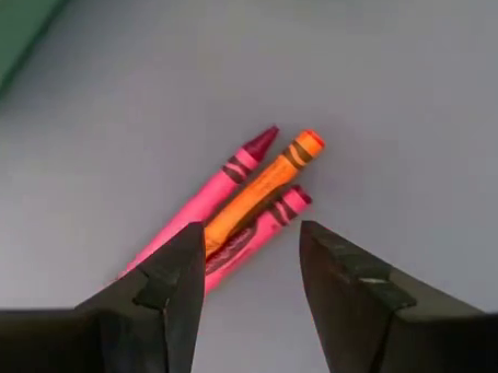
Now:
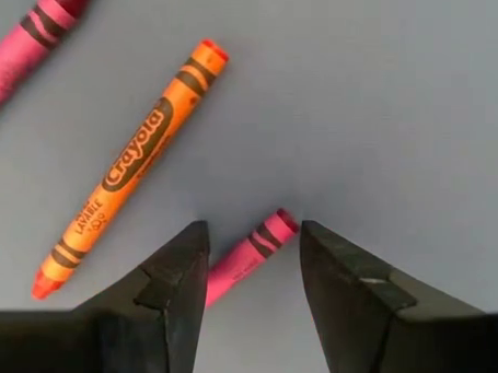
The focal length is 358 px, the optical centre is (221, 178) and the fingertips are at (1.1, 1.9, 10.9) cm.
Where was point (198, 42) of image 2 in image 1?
[300, 129]
